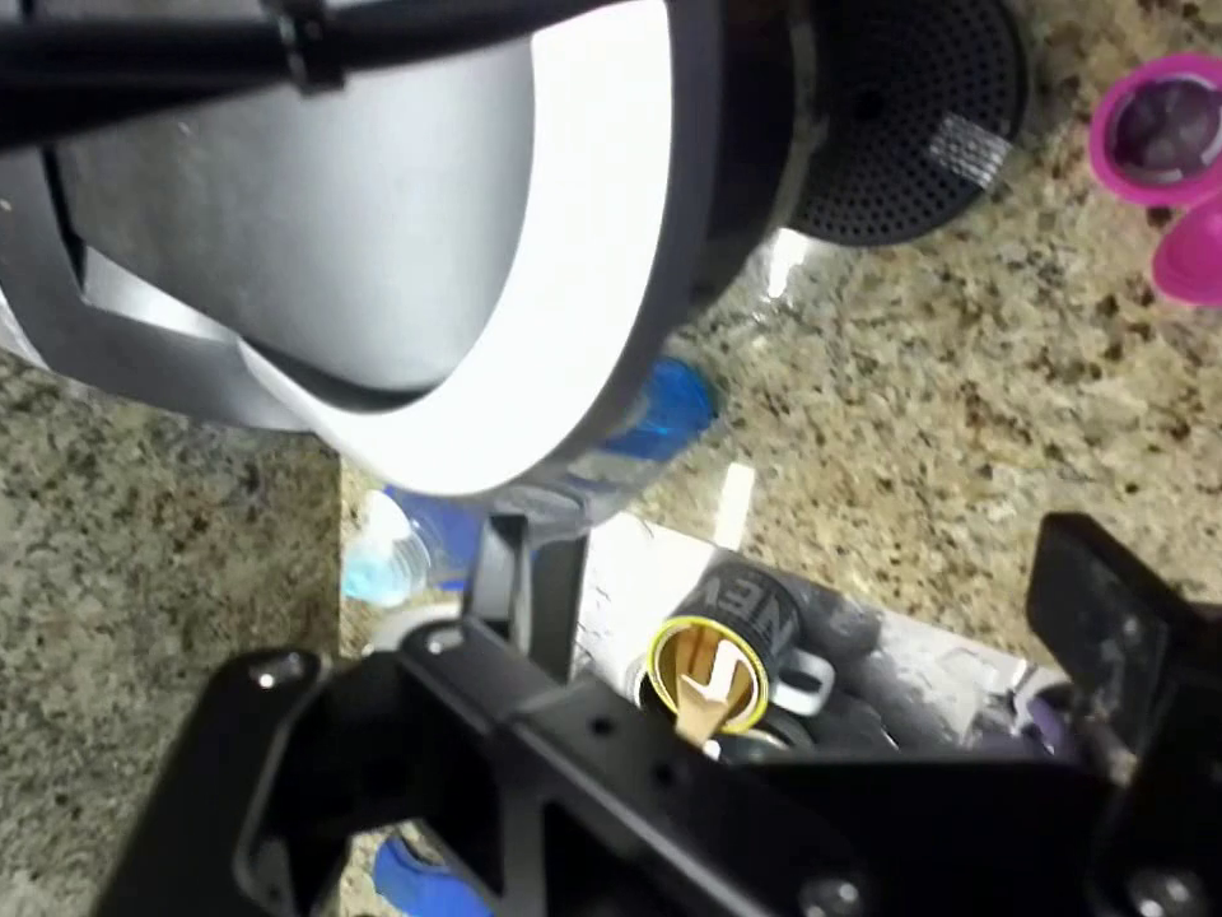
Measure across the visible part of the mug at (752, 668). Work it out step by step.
True size ≈ 12.1 cm
Opposite edges: (678, 608), (809, 715)
Size in pixels = √((809 - 678)² + (715 - 608)²) = 169 px
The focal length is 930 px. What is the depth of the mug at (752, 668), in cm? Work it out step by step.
Distance from the camera = focal length · true size / size in pixels = 930 · 12.1 / 169 = 66.6 cm
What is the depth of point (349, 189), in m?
0.180
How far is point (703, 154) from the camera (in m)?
0.148
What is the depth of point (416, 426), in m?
0.196
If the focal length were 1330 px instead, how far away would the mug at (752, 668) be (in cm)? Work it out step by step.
Distance from the camera = focal length · true size / size in pixels = 1330 · 12.1 / 169 = 95.2 cm
